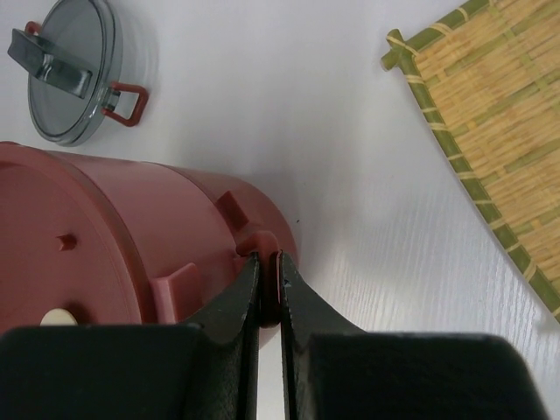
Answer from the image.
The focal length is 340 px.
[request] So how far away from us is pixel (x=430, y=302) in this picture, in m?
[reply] 0.227
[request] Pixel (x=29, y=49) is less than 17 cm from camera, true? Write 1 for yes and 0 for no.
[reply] 0
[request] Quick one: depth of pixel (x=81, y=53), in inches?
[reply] 11.9
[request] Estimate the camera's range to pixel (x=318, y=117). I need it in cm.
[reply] 25.3
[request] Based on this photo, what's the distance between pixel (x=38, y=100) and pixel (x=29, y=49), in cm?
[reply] 7.1
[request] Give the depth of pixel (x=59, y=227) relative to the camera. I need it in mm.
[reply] 138
